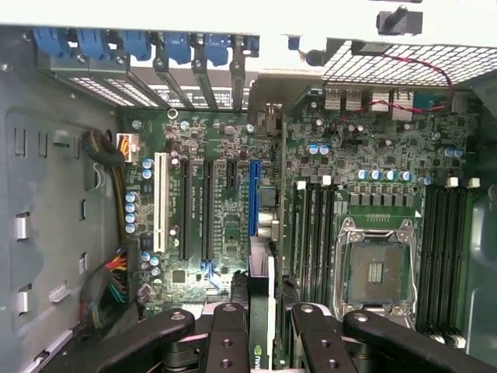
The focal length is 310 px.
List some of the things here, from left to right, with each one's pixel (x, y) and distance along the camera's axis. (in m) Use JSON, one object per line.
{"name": "black cable bundle", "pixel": [97, 146], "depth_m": 0.207}
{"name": "black cable bundle", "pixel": [104, 292], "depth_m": 0.223}
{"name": "green computer motherboard", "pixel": [341, 204], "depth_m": 0.280}

